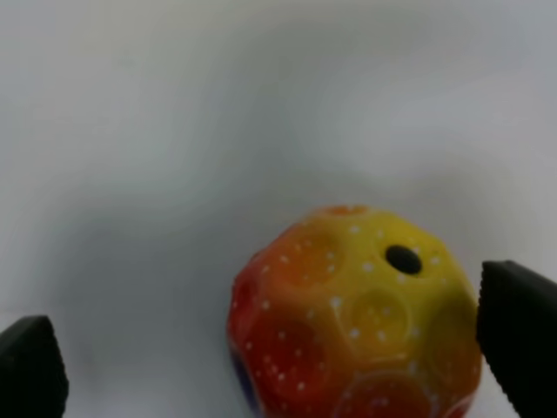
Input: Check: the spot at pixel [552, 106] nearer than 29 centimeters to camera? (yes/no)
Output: Yes
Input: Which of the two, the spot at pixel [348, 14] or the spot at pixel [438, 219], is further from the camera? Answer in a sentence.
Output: My answer is the spot at pixel [348, 14].
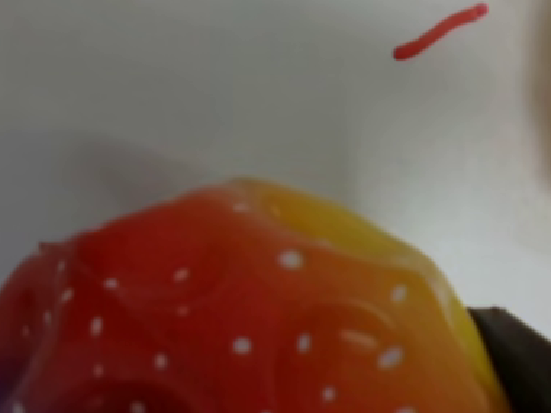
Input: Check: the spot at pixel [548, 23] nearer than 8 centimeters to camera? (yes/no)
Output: No
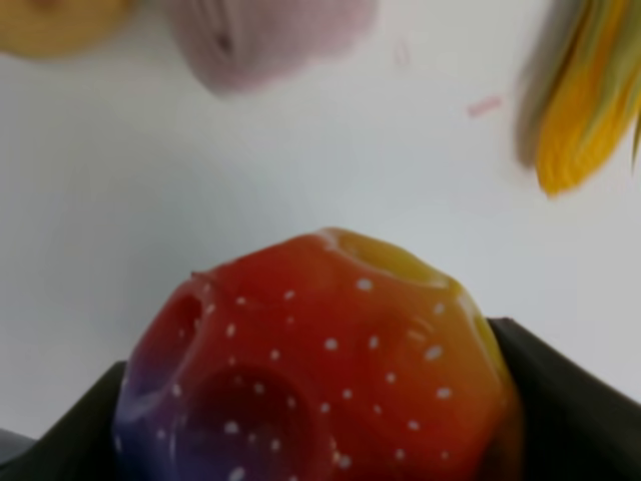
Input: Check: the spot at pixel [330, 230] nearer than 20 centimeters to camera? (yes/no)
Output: No
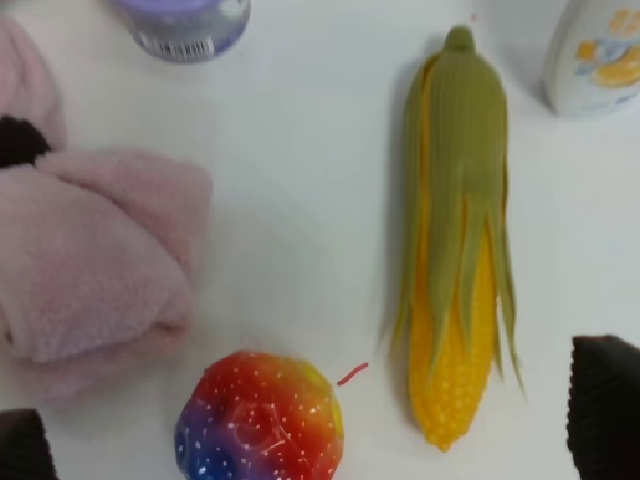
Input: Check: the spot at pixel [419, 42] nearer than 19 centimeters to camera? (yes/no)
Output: No
